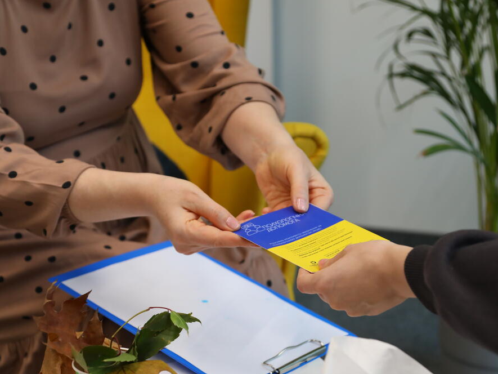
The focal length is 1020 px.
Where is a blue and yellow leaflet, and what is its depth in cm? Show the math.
Pixel: (304, 234)
Endpoints: (235, 232), (384, 239)
Apparent size = sqrt((384 - 235)^2 + (239 - 232)^2) = 149 px
Real size ≈ 15.3 cm
Depth = focal length * real size / apparent size = 1020 * 15.3 / 149 = 104.7 cm
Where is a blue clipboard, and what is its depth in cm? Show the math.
Pixel: (187, 363)
Endpoints: (54, 276), (322, 355)
Apparent size = sqrt((322 - 54)^2 + (355 - 276)^2) = 279 px
Real size ≈ 28.0 cm
Depth = focal length * real size / apparent size = 1020 * 28.0 / 279 = 102.4 cm
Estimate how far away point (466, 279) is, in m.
0.82
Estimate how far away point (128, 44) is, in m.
1.34
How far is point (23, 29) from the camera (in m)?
1.23
